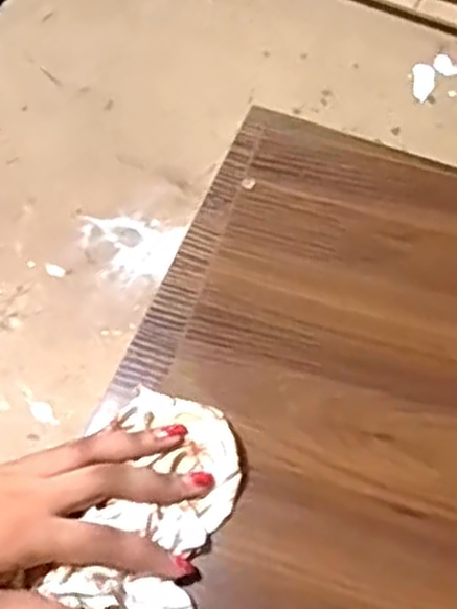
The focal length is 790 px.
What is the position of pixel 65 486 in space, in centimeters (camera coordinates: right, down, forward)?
(-8.6, 9.6, 42.9)

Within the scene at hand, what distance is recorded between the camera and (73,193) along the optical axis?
60.4 cm

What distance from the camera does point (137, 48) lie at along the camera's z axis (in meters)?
0.666

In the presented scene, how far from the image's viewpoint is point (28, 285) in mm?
574

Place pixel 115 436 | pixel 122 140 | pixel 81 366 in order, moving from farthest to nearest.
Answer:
1. pixel 122 140
2. pixel 81 366
3. pixel 115 436

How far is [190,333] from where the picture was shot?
0.508 meters

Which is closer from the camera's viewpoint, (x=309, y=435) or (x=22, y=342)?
(x=309, y=435)

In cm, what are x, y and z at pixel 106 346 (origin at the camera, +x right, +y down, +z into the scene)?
(-8.4, 2.9, 55.1)

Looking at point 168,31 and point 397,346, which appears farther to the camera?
point 168,31

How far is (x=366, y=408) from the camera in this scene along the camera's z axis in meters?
0.478

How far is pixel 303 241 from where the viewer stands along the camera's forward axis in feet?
1.732

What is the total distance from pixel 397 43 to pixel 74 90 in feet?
0.896

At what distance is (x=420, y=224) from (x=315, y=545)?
22.2 cm

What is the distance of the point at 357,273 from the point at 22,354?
23.5 cm

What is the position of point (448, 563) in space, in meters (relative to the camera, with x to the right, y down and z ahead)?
(0.123, 0.145, 0.445)

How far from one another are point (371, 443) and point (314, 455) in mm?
35

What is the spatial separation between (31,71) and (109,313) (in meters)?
0.236

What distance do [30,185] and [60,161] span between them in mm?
30

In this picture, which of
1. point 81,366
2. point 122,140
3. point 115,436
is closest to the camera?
point 115,436

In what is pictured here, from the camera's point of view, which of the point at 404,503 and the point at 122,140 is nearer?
the point at 404,503

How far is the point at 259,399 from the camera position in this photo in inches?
19.14

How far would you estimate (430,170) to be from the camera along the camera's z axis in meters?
0.552

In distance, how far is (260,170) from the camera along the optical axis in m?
0.558
